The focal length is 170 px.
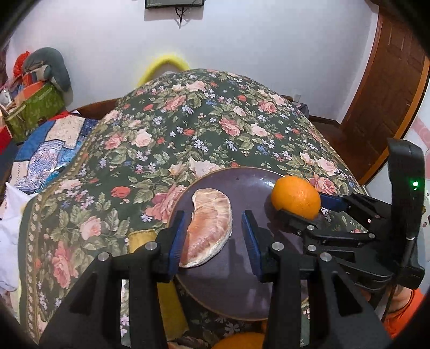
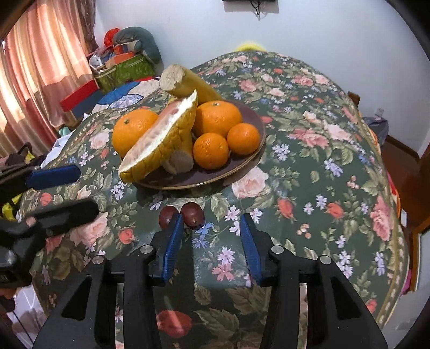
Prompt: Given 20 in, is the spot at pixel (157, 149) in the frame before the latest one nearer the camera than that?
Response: yep

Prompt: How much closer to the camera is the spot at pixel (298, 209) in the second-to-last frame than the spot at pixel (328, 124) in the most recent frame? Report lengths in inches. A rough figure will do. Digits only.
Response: 3

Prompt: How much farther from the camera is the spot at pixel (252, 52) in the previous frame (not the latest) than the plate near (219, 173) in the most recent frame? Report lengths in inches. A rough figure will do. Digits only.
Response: 35

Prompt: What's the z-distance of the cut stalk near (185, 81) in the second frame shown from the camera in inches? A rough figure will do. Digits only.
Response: 6

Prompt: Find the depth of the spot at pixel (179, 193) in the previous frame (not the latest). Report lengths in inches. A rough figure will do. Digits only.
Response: 8

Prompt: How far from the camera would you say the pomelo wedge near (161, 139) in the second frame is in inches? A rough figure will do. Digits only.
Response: 5

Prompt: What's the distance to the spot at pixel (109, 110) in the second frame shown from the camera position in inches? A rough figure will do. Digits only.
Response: 15

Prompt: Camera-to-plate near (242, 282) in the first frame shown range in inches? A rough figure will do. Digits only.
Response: 6

